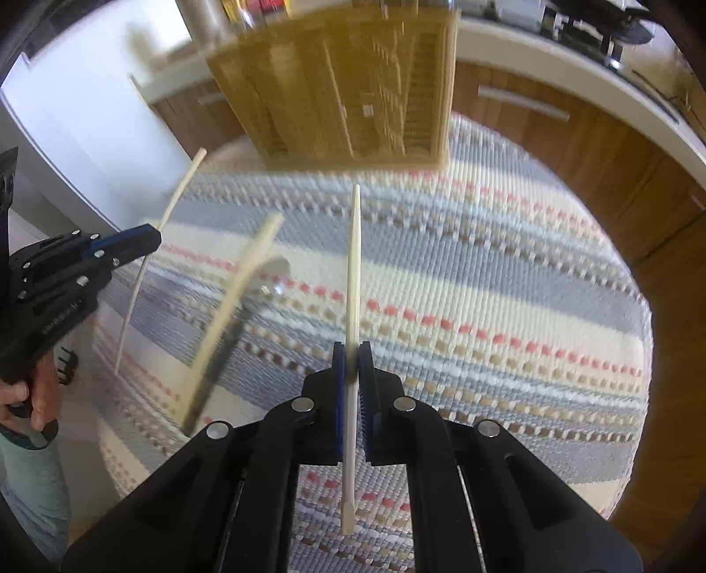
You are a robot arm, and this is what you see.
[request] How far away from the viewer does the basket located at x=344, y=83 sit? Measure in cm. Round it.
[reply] Maybe 15 centimeters.
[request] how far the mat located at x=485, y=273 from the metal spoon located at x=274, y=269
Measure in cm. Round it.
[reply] Around 16 centimeters.
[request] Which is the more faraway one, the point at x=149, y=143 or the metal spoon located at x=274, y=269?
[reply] The point at x=149, y=143 is the farther one.
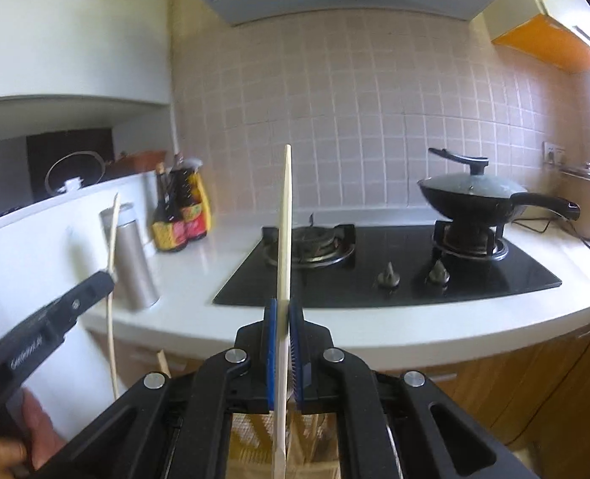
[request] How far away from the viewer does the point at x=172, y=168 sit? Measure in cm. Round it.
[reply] Maybe 74 centimeters.
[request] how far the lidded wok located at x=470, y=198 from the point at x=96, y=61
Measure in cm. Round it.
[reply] Around 96 centimeters.
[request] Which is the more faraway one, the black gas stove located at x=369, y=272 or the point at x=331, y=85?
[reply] The point at x=331, y=85 is the farther one.
